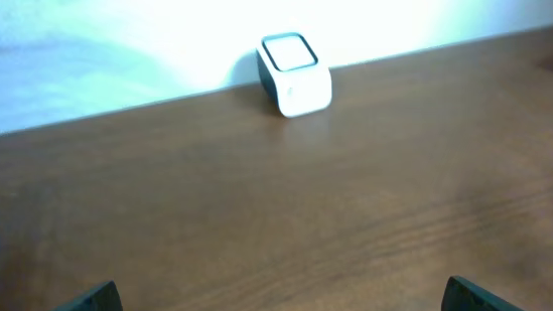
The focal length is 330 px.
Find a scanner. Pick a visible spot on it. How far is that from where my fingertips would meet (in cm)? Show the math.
Where the fingertips would meet: pixel (280, 297), depth ≈ 9.5 cm
Scanner: pixel (295, 74), depth ≈ 48.2 cm
Ahead = object depth − fingertip depth = 48.2 − 9.5 = 38.7 cm
Right of the fingertips ≈ 1.8 cm
Down from the fingertips ≈ -19.1 cm
Total distance = √(ahead² + right² + down²) = √(38.7² + 1.8² + (-19.1)²) = 43.2 cm
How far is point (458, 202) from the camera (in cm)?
37.0
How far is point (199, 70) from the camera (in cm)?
56.0
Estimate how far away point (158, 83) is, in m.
0.55
